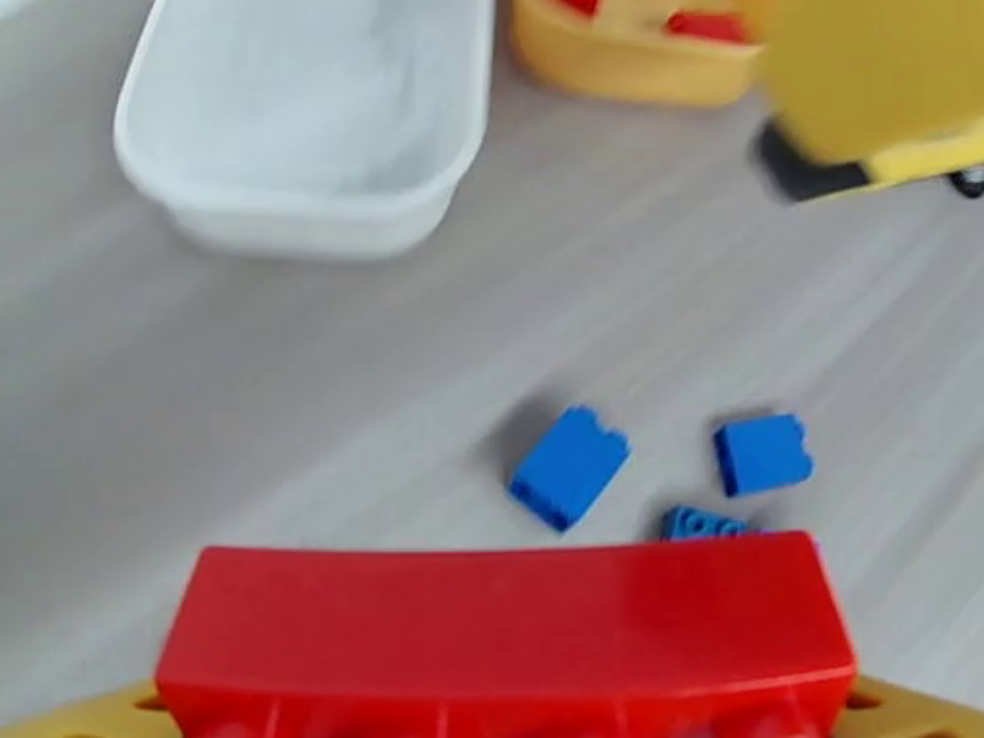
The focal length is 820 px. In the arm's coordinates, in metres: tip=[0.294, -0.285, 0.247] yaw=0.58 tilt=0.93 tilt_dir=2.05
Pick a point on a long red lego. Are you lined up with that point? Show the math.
Long red lego: pixel (573, 704)
Spot straight below the gripper: (506, 730)
Error right in the picture ≈ 0.000 m
Error up in the picture ≈ 0.004 m
Picture right, in the arm's axes = (cos(yaw), sin(yaw)) = (cos(0.58), sin(0.58)) = (0.836, 0.548)
Picture up, in the arm's axes = (-sin(yaw), cos(yaw)) = (-0.548, 0.836)
Move = error right × picture right + error up × picture up = 0.000 × (0.836, 0.548) + 0.004 × (-0.548, 0.836) = (-0.002, 0.003) m
Goal = tip + move = (0.294, -0.285) + (-0.002, 0.003) = (0.292, -0.282) m
Length of the move = √((-0.002)² + 0.003²) = 0.004 m
Lined up (within 0.02 m)? 0.004 < 0.02, so yes
